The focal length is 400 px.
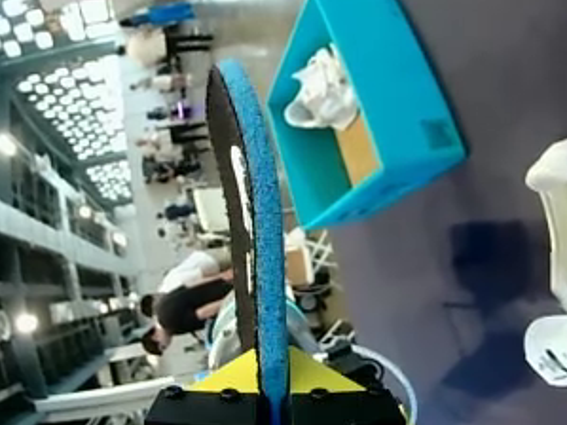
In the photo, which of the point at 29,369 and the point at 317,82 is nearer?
the point at 317,82

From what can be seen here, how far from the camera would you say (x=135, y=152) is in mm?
6866

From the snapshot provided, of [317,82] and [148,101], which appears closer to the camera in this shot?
[317,82]

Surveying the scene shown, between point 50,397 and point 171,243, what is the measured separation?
11.977 ft

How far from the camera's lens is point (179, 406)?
81 mm

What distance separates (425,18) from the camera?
1.656 ft

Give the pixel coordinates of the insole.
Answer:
[245,211]

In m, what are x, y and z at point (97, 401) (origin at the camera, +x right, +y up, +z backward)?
(-3.113, -3.207, -5.683)

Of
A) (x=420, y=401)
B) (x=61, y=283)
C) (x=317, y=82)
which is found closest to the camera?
(x=317, y=82)

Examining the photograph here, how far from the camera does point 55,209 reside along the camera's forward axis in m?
6.845

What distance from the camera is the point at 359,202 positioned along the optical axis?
0.613 meters

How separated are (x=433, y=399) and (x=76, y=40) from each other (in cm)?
764.7

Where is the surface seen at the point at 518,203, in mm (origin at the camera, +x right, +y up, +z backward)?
(288, 9, -430)

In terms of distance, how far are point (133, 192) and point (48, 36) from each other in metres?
3.367

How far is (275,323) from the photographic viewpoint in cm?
9.4

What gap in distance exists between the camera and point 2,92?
5.948 metres

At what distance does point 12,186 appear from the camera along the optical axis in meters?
6.100

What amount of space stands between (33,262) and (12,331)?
4.850 feet
